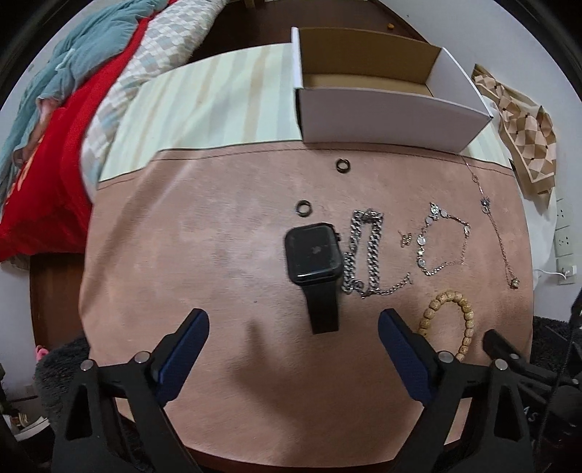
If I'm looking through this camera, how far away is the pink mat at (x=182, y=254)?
7.3 in.
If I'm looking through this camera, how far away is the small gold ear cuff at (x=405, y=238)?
6.7 in.
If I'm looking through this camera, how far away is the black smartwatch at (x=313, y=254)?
5.1 in.
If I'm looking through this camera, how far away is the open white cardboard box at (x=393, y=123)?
6.2 in.
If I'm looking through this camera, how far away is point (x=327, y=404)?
6.1 in.
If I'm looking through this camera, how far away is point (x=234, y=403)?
6.3 in.
